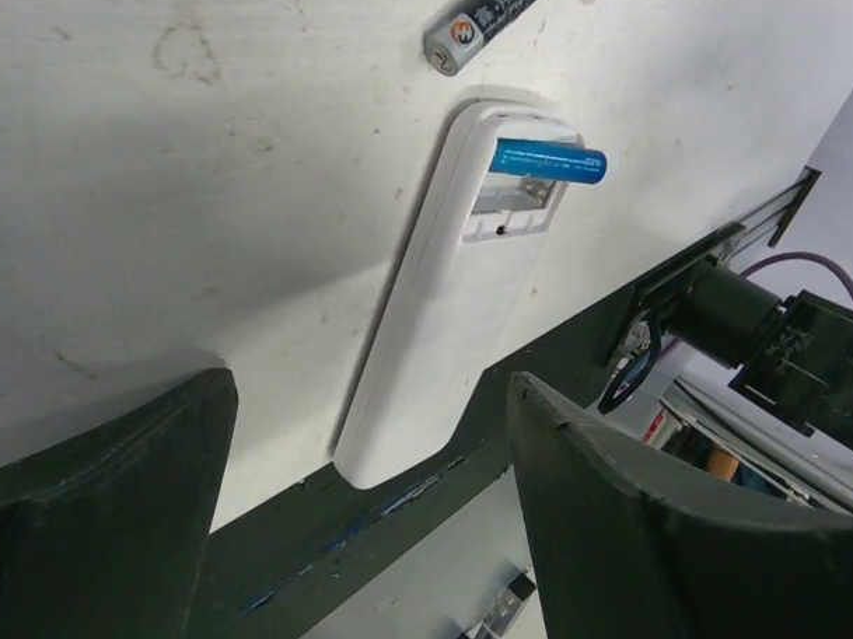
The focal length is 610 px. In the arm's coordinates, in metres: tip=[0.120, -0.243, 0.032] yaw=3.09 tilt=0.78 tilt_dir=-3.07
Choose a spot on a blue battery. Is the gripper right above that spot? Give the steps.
Blue battery: at (546, 160)
Spot straight below the gripper: (302, 324)
Gap right in the image ≈ 0.072 m
Gap up in the image ≈ 0.029 m
Image right, in the arm's axes = (cos(yaw), sin(yaw)) = (cos(3.09), sin(3.09)) = (-0.999, 0.052)
Image up, in the arm's axes = (-sin(yaw), cos(yaw)) = (-0.052, -0.999)
Move = gap right × image right + gap up × image up = 0.072 × (-0.999, 0.052) + 0.029 × (-0.052, -0.999) = (-0.073, -0.025) m
Goal = tip + move = (0.120, -0.243) + (-0.073, -0.025) = (0.047, -0.268) m
Length of the move = √((-0.073)² + (-0.025)²) = 0.077 m
Lined up (within 0.02 m)? 0.077 ≥ 0.02, so no
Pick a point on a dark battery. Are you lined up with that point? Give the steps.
Dark battery: at (455, 41)
Spot straight below the gripper: (302, 324)
Gap right in the image ≈ 0.043 m
Gap up in the image ≈ 0.065 m
Image right, in the arm's axes = (cos(yaw), sin(yaw)) = (cos(3.09), sin(3.09)) = (-0.999, 0.052)
Image up, in the arm's axes = (-sin(yaw), cos(yaw)) = (-0.052, -0.999)
Move = gap right × image right + gap up × image up = 0.043 × (-0.999, 0.052) + 0.065 × (-0.052, -0.999) = (-0.046, -0.063) m
Goal = tip + move = (0.120, -0.243) + (-0.046, -0.063) = (0.074, -0.306) m
Length of the move = √((-0.046)² + (-0.063)²) = 0.078 m
Lined up (within 0.02 m)? 0.078 ≥ 0.02, so no
